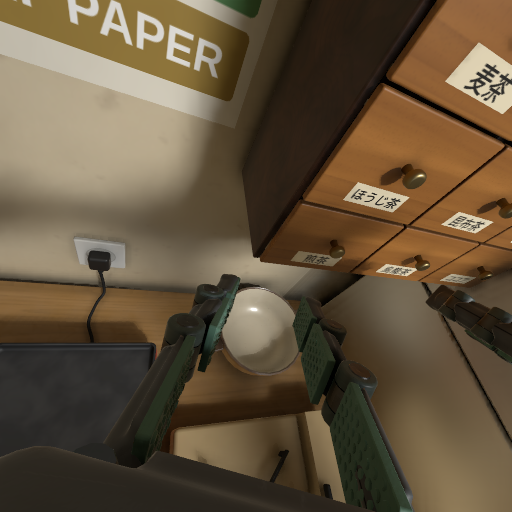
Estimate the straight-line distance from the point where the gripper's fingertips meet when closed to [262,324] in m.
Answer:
0.537

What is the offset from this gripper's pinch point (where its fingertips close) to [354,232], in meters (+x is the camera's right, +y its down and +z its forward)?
(0.096, -0.062, 0.104)

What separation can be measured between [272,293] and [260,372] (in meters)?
0.198

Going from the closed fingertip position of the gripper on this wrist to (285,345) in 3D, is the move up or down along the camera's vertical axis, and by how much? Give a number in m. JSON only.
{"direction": "down", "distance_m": 0.188}

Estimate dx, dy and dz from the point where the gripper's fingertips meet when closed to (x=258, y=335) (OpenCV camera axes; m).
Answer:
(0.000, 0.165, 0.496)

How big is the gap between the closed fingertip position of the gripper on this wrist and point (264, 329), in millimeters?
535

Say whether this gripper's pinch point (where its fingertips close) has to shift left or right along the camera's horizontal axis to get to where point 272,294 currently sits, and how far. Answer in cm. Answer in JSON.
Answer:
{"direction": "right", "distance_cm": 3.6}

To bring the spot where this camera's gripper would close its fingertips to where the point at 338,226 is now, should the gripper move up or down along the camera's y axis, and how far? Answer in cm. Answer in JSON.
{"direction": "up", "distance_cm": 6.7}

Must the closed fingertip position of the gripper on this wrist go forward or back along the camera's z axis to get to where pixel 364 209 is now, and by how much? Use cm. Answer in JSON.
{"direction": "forward", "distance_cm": 7.6}

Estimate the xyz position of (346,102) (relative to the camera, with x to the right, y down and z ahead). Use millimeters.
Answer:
(61, -104, 176)

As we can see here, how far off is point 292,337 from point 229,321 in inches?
6.41

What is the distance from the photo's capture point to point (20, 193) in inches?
14.98

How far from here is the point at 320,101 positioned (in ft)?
0.678

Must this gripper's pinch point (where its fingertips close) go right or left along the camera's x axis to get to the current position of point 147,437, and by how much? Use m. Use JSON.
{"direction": "left", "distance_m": 0.032}

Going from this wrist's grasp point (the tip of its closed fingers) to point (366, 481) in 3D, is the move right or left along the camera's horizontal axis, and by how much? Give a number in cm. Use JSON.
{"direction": "right", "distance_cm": 2.4}

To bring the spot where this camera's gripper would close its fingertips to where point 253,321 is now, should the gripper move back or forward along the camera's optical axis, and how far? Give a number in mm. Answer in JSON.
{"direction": "forward", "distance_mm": 513}

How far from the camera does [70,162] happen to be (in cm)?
35.0

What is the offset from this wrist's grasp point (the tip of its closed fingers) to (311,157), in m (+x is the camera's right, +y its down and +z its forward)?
(0.038, -0.117, 0.043)

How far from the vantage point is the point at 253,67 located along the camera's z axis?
11.15 inches

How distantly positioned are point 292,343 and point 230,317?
0.545 ft
